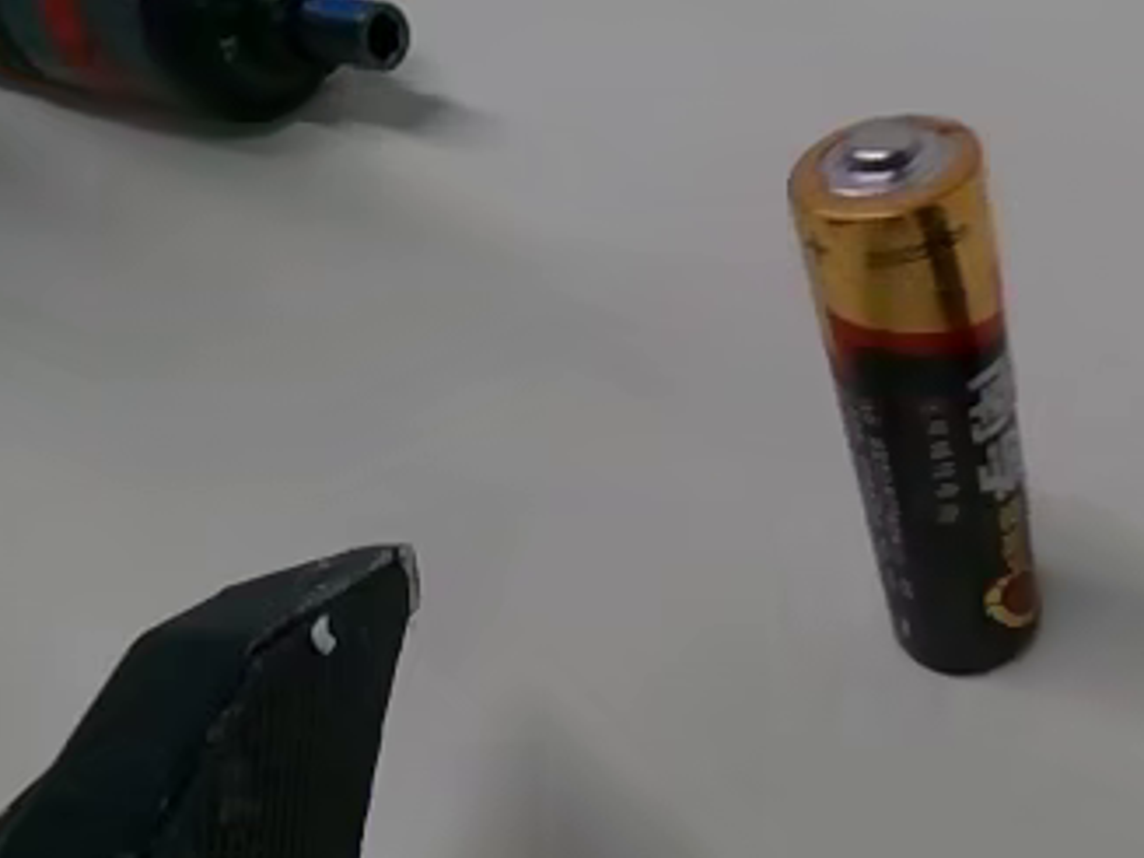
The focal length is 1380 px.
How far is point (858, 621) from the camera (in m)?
0.131
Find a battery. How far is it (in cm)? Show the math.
Position in the image: (886, 197)
Opposite edges: (840, 409), (1013, 383)
Apparent size = sqrt((1013 - 840)**2 + (409 - 383)**2) = 175 px
True size ~ 1.3 cm
Distance from the camera = focal length * true size / apparent size = 1380 * 1.3 / 175 = 10.3 cm
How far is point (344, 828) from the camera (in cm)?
8.7
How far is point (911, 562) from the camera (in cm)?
11.2
